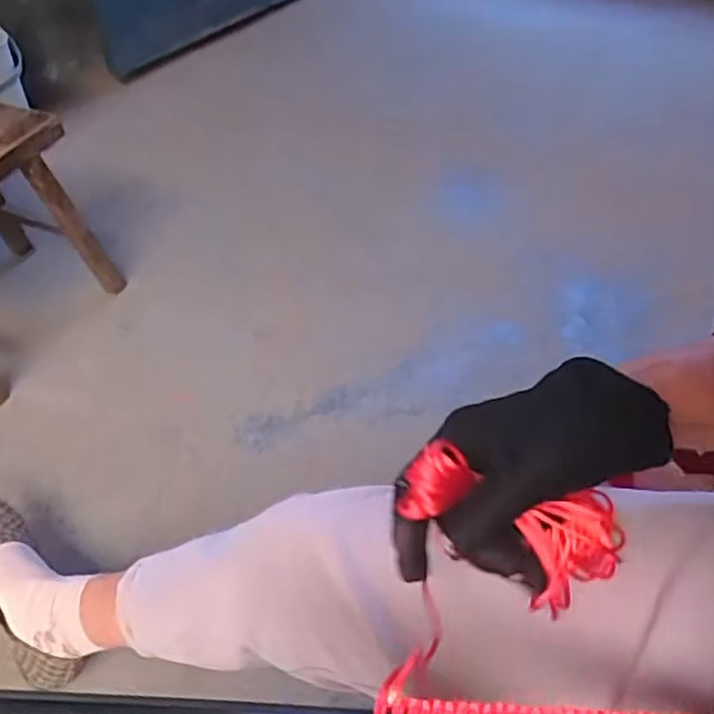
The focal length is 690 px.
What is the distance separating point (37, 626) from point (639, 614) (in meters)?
0.609

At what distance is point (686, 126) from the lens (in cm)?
163.2

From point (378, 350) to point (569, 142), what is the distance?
871mm

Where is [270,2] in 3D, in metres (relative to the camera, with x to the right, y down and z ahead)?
(-0.231, -0.934, 1.845)

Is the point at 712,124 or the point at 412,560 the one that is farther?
the point at 712,124

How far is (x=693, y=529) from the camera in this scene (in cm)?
37.5

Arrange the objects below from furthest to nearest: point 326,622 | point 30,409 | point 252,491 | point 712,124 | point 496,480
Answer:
point 712,124 > point 30,409 > point 252,491 > point 326,622 > point 496,480

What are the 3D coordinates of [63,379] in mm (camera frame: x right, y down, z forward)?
(-478, 38, 1105)

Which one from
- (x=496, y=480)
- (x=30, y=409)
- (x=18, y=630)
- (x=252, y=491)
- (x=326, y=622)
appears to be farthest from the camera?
(x=30, y=409)

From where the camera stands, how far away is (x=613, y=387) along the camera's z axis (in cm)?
34.8

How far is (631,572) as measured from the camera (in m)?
0.368

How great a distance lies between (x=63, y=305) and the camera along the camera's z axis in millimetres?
1189

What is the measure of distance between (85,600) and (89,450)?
0.382m

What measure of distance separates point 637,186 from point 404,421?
39.13 inches

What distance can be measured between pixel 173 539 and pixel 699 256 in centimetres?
120.6

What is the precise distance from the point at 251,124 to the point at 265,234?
1.600 feet

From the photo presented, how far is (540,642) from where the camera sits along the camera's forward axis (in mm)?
368

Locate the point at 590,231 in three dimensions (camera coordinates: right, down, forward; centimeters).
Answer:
(55.1, -29.4, 166.2)

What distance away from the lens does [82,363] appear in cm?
112.5

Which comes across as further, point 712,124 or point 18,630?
point 712,124

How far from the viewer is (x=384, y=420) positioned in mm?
1028

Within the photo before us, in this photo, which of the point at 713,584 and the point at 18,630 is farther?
the point at 18,630

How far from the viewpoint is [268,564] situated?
481mm
